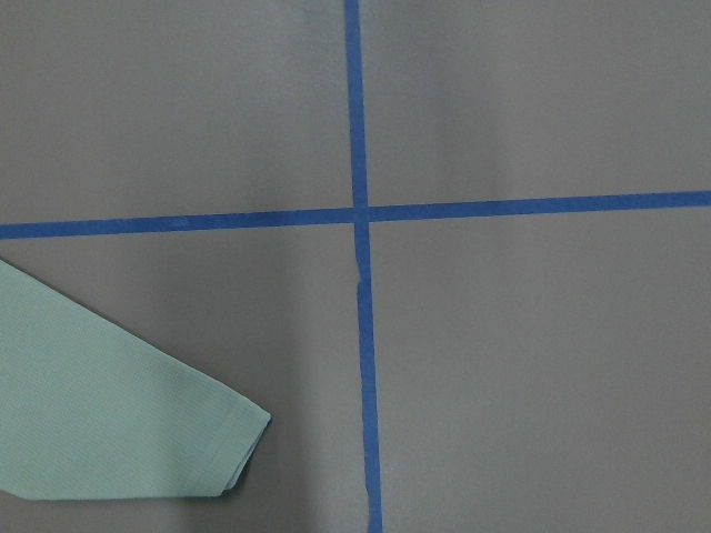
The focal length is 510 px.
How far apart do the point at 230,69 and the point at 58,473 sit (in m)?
0.295

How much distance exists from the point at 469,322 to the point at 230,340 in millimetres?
160

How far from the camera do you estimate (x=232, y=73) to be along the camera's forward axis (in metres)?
0.345

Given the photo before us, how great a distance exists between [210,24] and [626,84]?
0.923ft

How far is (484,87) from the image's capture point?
1.126ft

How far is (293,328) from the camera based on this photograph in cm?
34.3

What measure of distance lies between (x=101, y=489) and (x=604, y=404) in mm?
341

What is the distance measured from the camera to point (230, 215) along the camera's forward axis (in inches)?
13.55

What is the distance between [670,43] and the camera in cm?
34.3

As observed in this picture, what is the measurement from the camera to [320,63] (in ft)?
1.130

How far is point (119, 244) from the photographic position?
1.131ft

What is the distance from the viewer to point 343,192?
1.127ft

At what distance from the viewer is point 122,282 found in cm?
34.5

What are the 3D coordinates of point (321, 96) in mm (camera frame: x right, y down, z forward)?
(-24, -113, 344)

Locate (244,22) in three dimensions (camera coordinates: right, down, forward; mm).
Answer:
(-75, -163, 345)

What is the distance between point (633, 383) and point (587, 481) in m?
0.072

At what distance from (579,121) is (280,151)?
7.90 inches

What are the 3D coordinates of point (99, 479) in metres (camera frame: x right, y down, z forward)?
(-0.172, 0.143, 0.342)
